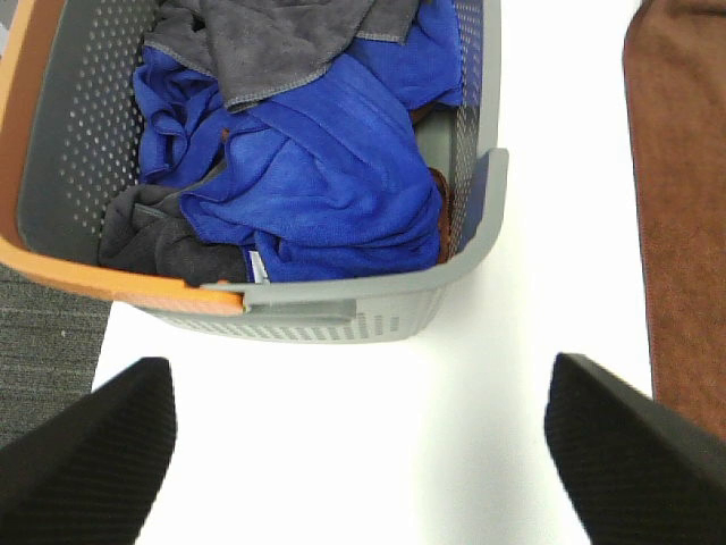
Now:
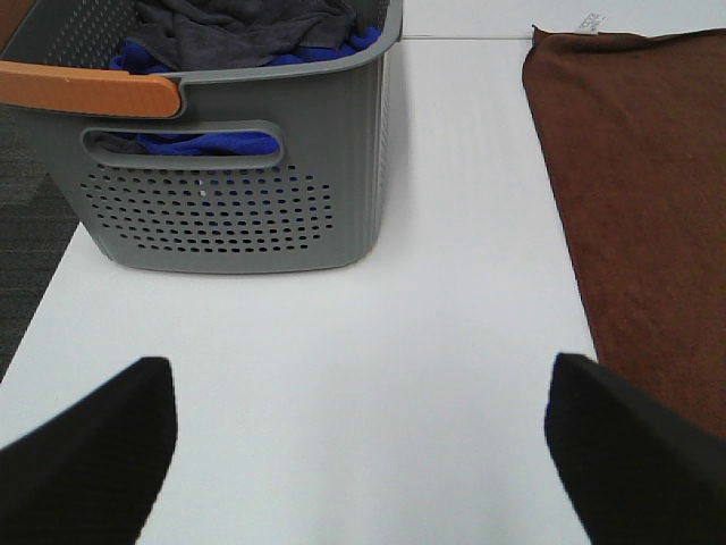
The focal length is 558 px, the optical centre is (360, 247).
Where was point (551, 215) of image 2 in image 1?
[633, 276]
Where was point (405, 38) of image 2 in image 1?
out of view
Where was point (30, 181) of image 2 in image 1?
hidden
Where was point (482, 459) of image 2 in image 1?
out of view
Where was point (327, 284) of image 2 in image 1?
[386, 357]
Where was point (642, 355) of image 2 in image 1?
hidden
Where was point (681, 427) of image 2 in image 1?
on the gripper
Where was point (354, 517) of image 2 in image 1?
out of view
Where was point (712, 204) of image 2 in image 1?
out of view
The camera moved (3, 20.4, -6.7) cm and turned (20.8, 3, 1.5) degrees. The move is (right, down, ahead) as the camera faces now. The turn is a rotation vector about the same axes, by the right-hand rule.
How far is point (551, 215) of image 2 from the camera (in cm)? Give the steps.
Same point in image 1: (633, 276)
Lens distortion: small
Without the rotation = (633, 276) rotated by (-20.8, -3, -1.5) degrees = (623, 482)
Parallax in y = 482 - 215 = 267 px
Pixels from centre = 482 - 247 = 235 px
Depth = (focal length · move down - pixels from centre · move ahead) / parallax = (558 · 20.4 - 235 · (-6.7)) / 267 = (11383.2 - (-1574.5)) / 267 = 12957.7 / 267 = 48.5 cm
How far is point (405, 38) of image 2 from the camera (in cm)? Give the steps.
Same point in image 1: out of view, so can't triangulate
Estimated depth ≈ 68.3 cm
